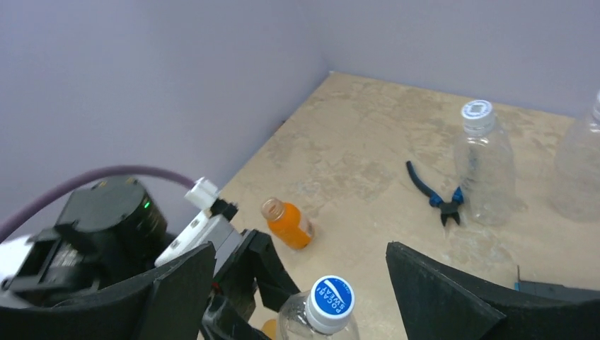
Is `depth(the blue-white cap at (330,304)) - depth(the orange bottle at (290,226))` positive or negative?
negative
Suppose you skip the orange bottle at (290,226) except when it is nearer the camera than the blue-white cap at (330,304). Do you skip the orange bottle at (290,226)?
yes
